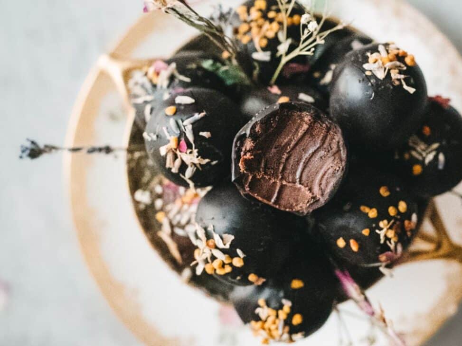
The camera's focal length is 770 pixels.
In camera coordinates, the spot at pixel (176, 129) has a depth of 21.2 cm.
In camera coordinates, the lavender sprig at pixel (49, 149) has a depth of 22.7 cm.
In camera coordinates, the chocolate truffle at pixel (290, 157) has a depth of 21.2 cm.
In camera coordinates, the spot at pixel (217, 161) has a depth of 21.6 cm.
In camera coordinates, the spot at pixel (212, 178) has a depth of 22.1 cm.
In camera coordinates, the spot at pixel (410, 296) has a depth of 29.2 cm.
